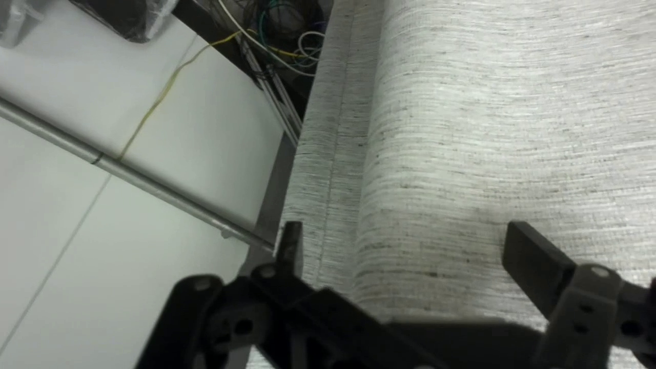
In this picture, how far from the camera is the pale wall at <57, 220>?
I'd say 43.5 inches.
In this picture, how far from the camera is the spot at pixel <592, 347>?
I'd say 3.0 inches.
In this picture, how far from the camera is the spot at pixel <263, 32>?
I'd say 74.4 inches.
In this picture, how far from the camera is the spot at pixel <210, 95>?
I'd say 66.6 inches.
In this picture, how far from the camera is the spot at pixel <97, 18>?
I'd say 54.3 inches.
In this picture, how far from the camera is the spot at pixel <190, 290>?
I'd say 4.1 inches.
